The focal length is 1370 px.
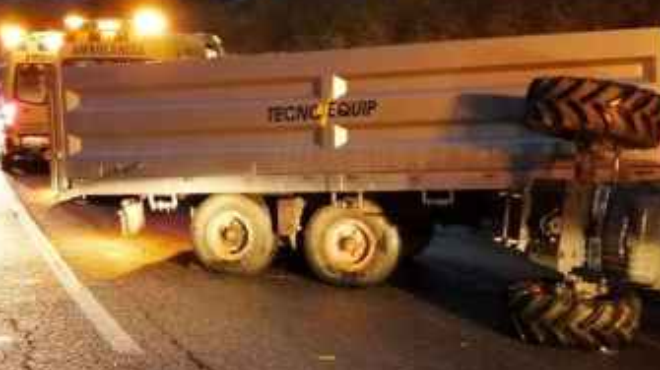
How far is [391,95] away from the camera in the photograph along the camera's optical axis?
397 inches

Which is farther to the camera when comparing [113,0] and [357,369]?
[113,0]

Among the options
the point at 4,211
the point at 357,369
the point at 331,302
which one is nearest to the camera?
the point at 357,369

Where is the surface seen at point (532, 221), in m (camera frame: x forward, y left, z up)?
(8.95, -1.31, -0.24)

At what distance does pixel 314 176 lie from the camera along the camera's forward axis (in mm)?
10399

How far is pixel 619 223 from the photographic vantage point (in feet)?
26.0

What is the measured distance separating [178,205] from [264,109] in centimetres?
143

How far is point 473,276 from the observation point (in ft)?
36.5

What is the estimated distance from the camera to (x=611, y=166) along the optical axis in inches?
352

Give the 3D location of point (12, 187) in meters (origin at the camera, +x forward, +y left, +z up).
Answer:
(19.18, 4.50, -0.04)

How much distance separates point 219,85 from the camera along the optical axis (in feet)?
35.4

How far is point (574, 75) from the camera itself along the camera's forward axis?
9467 millimetres

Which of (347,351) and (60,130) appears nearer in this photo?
(347,351)

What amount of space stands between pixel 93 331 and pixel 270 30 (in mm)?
29040

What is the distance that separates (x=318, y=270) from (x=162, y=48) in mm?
9098

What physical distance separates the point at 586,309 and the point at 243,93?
3.77 meters

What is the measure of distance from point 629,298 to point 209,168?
3.97m

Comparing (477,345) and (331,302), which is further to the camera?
(331,302)

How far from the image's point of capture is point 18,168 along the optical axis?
2205 centimetres

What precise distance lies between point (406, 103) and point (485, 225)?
149 cm

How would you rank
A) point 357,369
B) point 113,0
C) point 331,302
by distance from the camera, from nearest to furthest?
point 357,369 → point 331,302 → point 113,0

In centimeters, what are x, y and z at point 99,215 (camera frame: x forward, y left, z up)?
(1565, 266, -35)

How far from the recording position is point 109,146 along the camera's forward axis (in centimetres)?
1141
